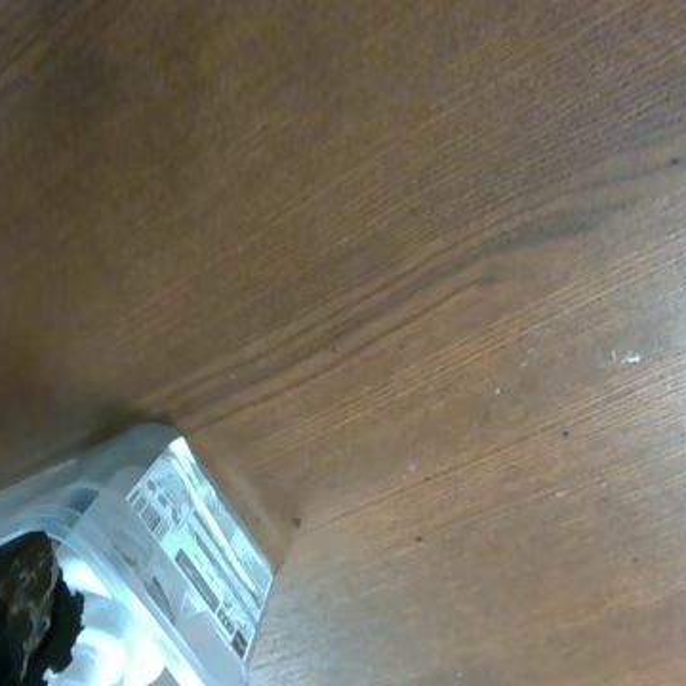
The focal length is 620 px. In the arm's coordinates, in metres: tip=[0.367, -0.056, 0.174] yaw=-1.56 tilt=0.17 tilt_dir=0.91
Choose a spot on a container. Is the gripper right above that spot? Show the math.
Container: pixel (159, 553)
Where the gripper would land: (414, 288)
Gap right in the picture ~ -0.096 m
Gap up in the picture ~ -0.098 m
Picture right, in the arm's axes = (cos(yaw), sin(yaw)) = (cos(-1.56), sin(-1.56)) = (0.011, -1.000)
Picture up, in the arm's axes = (-sin(yaw), cos(yaw)) = (1.000, 0.011)
Move = gap right * picture right + gap up * picture up = -0.096 * (0.011, -1.000) + (-0.098) * (1.000, 0.011) = (-0.099, 0.095) m
New position = tip + move = (0.367, -0.056) + (-0.099, 0.095) = (0.268, 0.039) m
Length of the move = sqrt((-0.099)**2 + 0.095**2) = 0.137 m
Lined up (within 0.02 m)? 0.137 >= 0.02, so no
